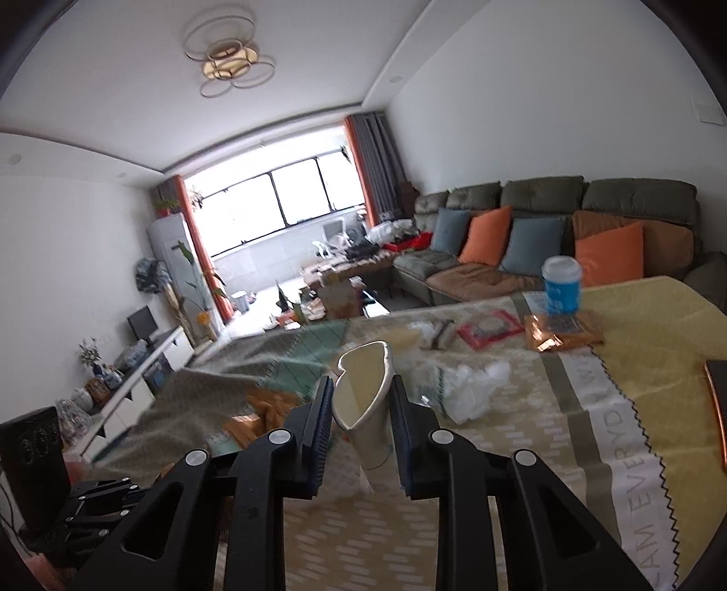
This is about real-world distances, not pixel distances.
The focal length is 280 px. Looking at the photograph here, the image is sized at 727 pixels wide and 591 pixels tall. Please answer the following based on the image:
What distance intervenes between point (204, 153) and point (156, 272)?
1.60 meters

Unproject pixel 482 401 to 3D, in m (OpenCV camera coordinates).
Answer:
(0.112, 0.080, 0.226)

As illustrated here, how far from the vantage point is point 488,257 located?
5.226 feet

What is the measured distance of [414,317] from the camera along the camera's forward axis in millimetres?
435

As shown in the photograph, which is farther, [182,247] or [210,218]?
[210,218]

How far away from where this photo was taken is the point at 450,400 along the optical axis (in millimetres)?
234

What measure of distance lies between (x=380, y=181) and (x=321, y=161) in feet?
5.59

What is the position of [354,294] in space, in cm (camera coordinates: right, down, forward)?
(-2.2, -8.2, 129.1)

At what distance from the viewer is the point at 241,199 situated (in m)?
4.41

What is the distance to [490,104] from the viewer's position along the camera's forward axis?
4.853 ft

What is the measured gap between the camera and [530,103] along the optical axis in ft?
3.74

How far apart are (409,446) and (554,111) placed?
6.271ft

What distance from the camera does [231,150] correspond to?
2.98m

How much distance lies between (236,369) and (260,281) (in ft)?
15.09

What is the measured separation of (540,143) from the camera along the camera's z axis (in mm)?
1253

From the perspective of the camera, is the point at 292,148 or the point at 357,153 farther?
the point at 292,148
